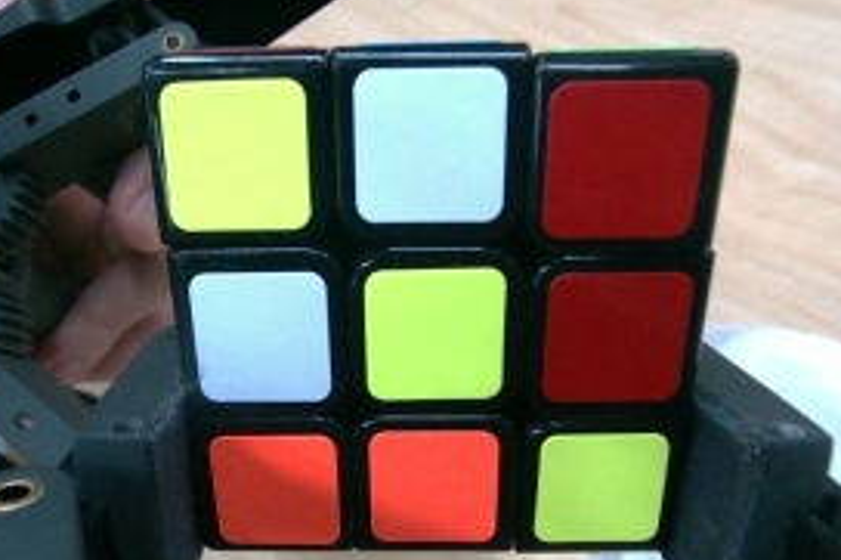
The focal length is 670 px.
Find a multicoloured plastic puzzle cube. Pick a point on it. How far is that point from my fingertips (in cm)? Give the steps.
Where the fingertips would meet: at (415, 360), depth ~ 11.2 cm
Multicoloured plastic puzzle cube: at (440, 199), depth ~ 7.0 cm
Ahead = object depth - fingertip depth = 7.0 - 11.2 = -4.2 cm
Right of the fingertips ~ -0.1 cm
Down from the fingertips ~ -1.9 cm
Total distance = sqrt(ahead**2 + right**2 + down**2) = sqrt((-4.2)**2 + (-0.1)**2 + (-1.9)**2) = 4.6 cm
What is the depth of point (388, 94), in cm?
6.7
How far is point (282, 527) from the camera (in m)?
0.083
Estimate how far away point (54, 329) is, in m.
0.178
